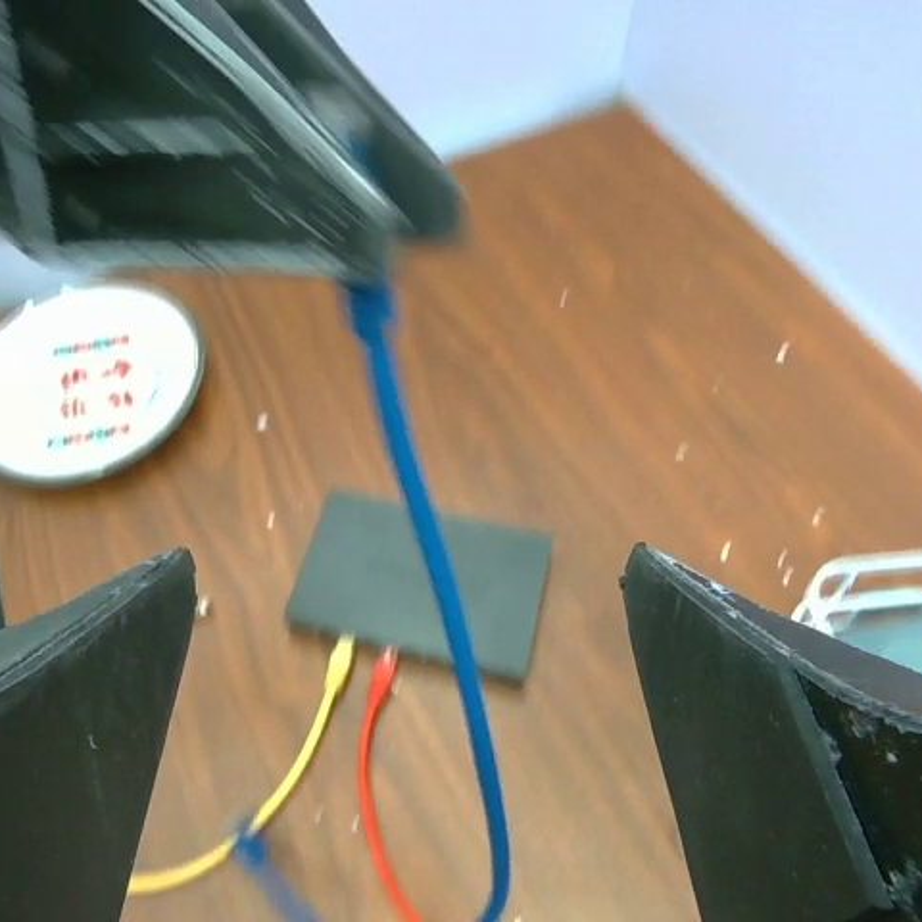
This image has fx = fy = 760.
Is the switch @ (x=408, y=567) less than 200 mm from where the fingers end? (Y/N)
N
